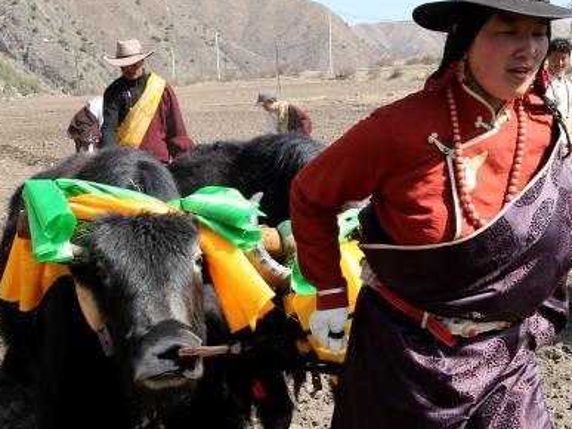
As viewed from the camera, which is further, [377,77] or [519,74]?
[377,77]

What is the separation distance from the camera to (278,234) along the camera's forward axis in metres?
3.94

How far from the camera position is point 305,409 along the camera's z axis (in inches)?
209

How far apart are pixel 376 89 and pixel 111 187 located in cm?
3857

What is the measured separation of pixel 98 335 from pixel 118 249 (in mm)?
407

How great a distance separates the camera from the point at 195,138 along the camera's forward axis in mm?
20831

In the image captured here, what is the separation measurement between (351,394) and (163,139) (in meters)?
4.34

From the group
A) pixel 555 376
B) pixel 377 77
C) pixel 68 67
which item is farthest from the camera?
pixel 68 67

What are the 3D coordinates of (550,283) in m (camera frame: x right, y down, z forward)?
(0.78, 0.20, 2.55)

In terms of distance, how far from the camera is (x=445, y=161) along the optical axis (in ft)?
8.18

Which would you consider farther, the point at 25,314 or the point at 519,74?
the point at 25,314

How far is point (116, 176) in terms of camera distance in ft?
13.6

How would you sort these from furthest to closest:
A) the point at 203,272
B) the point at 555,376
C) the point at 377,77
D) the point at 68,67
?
the point at 68,67 > the point at 377,77 > the point at 555,376 > the point at 203,272

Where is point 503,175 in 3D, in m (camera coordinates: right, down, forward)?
(0.64, -0.11, 2.56)

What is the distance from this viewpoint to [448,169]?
97.7 inches

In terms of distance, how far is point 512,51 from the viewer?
2.47 m

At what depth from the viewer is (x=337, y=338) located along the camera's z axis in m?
2.78

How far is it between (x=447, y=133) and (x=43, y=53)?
83254 mm

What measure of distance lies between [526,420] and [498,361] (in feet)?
0.66

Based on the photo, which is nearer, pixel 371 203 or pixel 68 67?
pixel 371 203

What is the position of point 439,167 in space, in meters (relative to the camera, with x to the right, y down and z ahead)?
(0.44, -0.13, 2.49)

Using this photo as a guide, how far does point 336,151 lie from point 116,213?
4.42ft

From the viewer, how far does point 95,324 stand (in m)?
3.48
